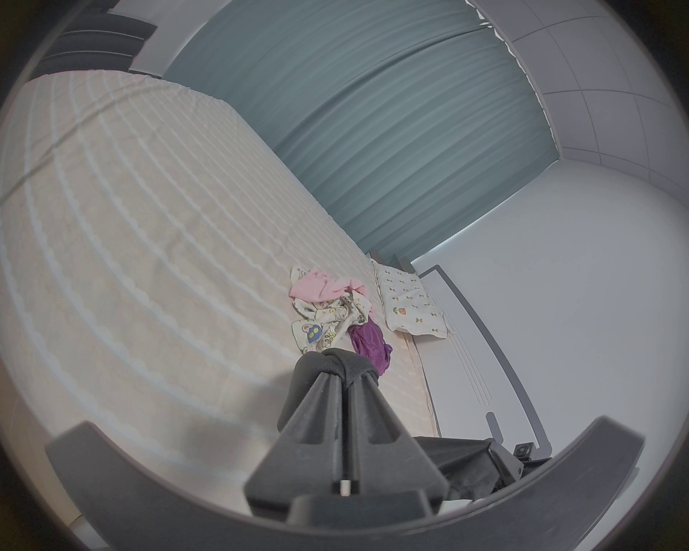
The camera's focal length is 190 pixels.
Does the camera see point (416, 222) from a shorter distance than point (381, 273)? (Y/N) N.
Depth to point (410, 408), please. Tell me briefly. The depth is 2 feet.
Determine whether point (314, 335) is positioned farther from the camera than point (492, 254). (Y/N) N.
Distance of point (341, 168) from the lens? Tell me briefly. Approximately 5 feet.
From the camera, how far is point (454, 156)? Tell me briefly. About 4 feet from the camera.
